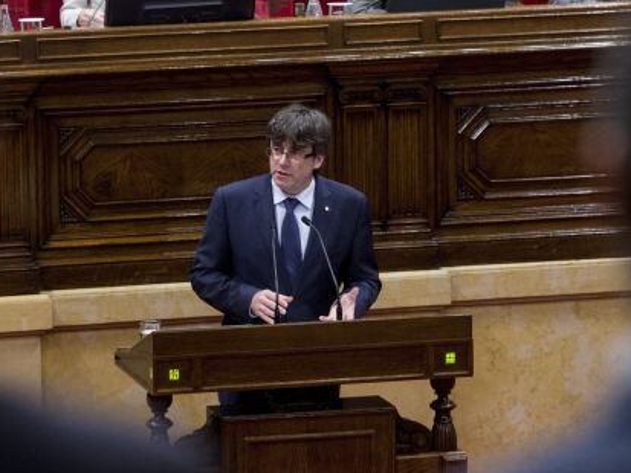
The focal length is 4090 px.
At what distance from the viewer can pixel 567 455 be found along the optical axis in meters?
2.07

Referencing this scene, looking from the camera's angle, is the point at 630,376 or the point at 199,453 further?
the point at 199,453

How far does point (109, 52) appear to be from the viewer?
42.4ft

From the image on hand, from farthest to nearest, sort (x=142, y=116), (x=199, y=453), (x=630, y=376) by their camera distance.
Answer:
1. (x=142, y=116)
2. (x=199, y=453)
3. (x=630, y=376)

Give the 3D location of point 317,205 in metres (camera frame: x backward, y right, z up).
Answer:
(-11.87, 0.00, 0.09)

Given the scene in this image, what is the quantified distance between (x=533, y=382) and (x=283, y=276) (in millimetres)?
1783

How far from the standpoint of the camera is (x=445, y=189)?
1346 centimetres

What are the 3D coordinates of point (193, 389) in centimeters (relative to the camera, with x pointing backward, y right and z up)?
(-1104, -33, -41)

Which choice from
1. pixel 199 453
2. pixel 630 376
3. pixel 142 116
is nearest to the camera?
pixel 630 376

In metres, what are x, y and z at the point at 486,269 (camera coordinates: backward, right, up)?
(-13.31, 0.56, -0.11)

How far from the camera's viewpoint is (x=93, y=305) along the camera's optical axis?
12819mm

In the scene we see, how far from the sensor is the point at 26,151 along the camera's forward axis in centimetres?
1286

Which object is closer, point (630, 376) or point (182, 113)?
point (630, 376)

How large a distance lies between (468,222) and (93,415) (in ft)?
37.1

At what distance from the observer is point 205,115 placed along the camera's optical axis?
43.0 feet

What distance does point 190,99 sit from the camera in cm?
1307

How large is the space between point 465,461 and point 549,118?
2211mm

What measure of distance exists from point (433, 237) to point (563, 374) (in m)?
0.63

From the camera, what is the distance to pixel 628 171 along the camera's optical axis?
2142 millimetres

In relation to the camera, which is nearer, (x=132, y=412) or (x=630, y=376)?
(x=630, y=376)

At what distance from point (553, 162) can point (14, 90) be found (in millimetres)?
1920

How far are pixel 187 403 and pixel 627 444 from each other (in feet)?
36.0

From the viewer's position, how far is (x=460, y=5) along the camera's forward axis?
44.2ft
